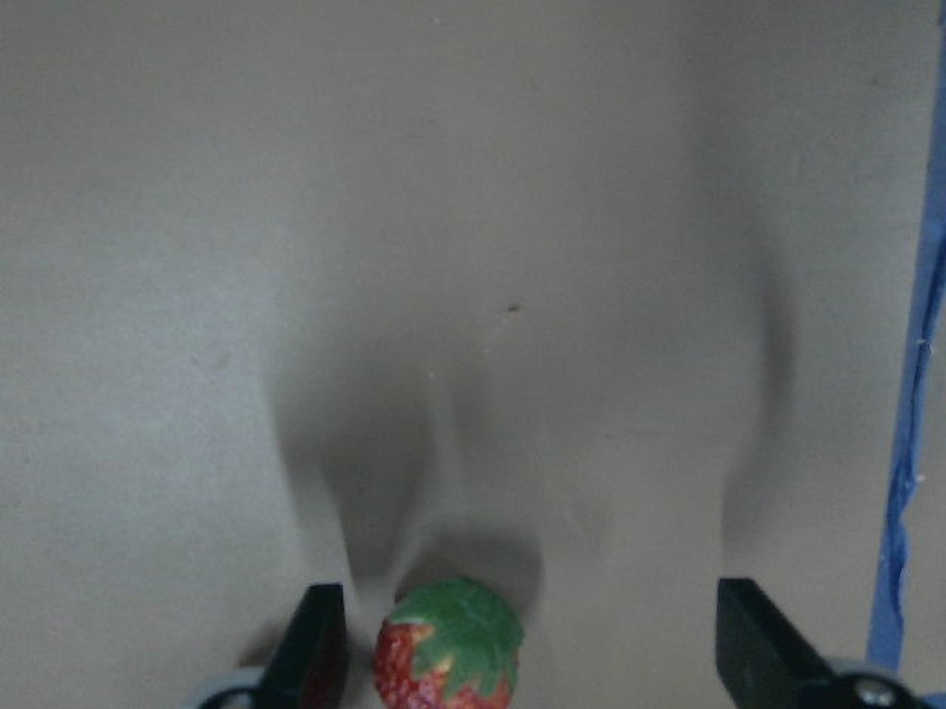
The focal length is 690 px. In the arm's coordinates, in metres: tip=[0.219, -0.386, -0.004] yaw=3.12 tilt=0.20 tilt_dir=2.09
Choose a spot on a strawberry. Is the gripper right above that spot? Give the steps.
Strawberry: at (451, 638)
Spot straight below the gripper: (525, 595)
Gap right in the image: about -0.019 m
Gap up in the image: about 0.006 m (measured in the arm's xy plane; from this camera angle, the point appears below the landing spot)
Image right, in the arm's axes = (cos(yaw), sin(yaw)) = (cos(3.12), sin(3.12)) = (-1.000, 0.022)
Image up, in the arm's axes = (-sin(yaw), cos(yaw)) = (-0.022, -1.000)
Move = gap right * image right + gap up * image up = -0.019 * (-1.000, 0.022) + 0.006 * (-0.022, -1.000) = (0.019, -0.006) m
New position = tip + move = (0.219, -0.386) + (0.019, -0.006) = (0.238, -0.392) m
Length of the move = sqrt(0.019^2 + (-0.006)^2) = 0.01992 m
Lined up (within 0.02 m)? 0.01992 < 0.02, so yes
